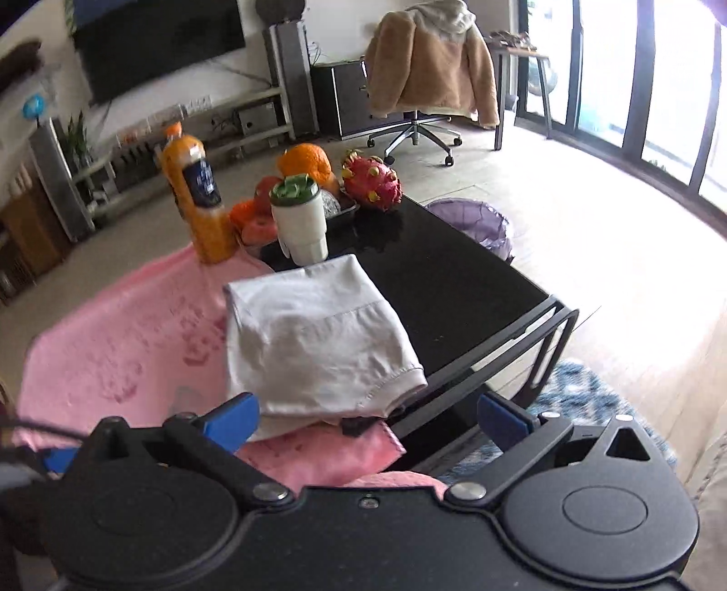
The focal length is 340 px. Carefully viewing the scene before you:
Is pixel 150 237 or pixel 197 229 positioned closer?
pixel 197 229

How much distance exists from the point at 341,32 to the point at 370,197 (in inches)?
90.39

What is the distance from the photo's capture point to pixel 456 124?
2.236m

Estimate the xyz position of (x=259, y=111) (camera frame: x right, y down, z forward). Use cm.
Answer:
(-77.0, -141.2, 196.4)

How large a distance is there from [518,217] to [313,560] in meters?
1.473

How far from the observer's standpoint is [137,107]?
61.53 inches

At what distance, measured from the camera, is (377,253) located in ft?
1.954

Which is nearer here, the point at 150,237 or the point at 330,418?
the point at 330,418

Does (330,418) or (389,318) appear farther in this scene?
(389,318)

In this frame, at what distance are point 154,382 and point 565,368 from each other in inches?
35.52

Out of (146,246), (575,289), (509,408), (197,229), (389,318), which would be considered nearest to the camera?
(509,408)

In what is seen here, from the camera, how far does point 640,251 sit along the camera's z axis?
3.575 feet

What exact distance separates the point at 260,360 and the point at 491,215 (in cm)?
71.6

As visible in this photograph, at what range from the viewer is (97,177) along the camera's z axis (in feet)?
5.326

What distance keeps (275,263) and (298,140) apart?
208.9 cm

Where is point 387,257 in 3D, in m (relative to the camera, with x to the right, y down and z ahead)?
(0.030, -0.098, 0.587)

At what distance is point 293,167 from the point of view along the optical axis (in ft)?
1.835

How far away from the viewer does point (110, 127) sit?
152.5 centimetres

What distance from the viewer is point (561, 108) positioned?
6.221 feet

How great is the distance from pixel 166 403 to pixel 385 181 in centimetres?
55.2

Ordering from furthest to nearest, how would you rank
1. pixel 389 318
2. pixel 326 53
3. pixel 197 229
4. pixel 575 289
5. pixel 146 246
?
pixel 326 53
pixel 146 246
pixel 575 289
pixel 197 229
pixel 389 318

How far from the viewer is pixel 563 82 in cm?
173.6

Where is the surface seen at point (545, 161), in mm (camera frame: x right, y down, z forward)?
(1070, -929, 1710)
